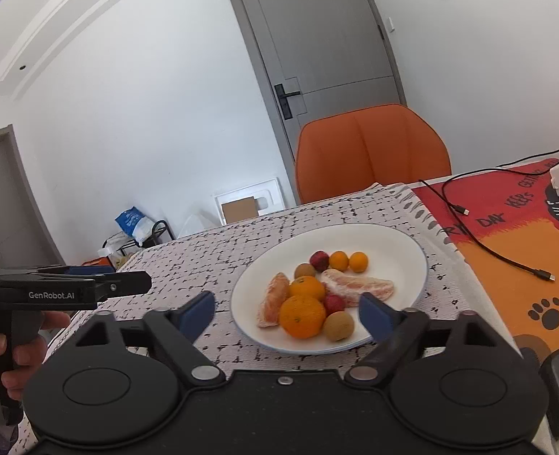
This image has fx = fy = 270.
The white plate at (x=404, y=245) has a depth from the camera of 27 cm.
The spot at pixel (x=318, y=64) and the white plate at (x=404, y=245) sit about 156 cm from each other.
The spot at pixel (x=196, y=211) and the spot at pixel (x=328, y=91) are 123 cm apart.
From the lens, the spot at pixel (x=196, y=211) is about 193 cm away.
